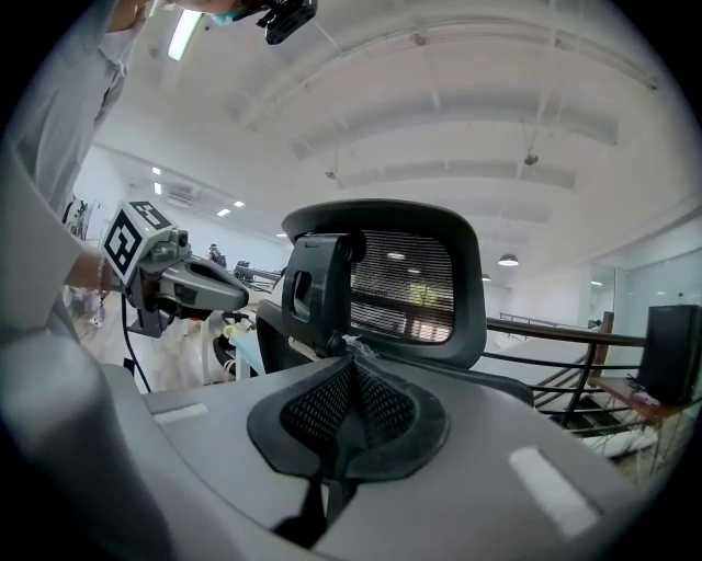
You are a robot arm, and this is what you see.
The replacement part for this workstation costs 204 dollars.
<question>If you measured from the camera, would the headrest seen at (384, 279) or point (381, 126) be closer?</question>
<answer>headrest seen at (384, 279)</answer>
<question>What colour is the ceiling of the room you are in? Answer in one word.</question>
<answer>White</answer>
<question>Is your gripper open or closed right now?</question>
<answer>My gripper looks closed, with its two fingers meeting at the tips.</answer>
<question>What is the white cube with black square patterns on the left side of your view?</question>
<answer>A fiducial marker cube</answer>
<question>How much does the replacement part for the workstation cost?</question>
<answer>The replacement part costs 204 dollars.</answer>
